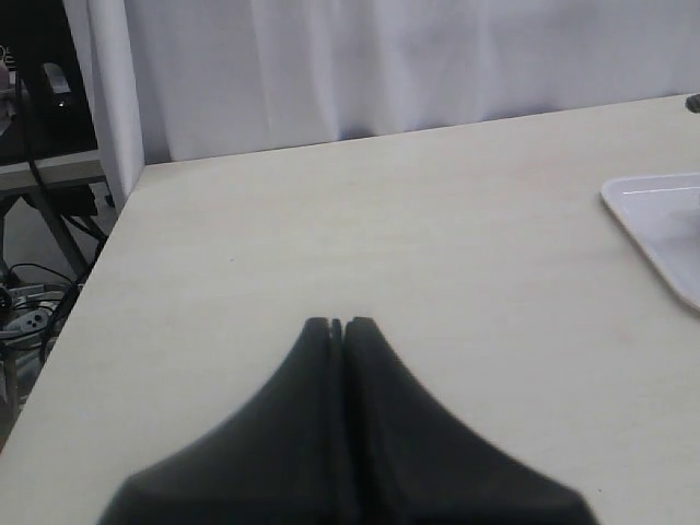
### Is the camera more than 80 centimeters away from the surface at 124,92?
No.

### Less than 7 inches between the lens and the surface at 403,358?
No.

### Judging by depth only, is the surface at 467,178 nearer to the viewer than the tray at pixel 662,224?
No.

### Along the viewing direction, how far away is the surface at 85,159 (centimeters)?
71.3 centimeters.

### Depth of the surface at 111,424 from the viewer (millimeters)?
342 millimeters.

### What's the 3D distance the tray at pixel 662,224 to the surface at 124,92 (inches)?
21.3 inches.

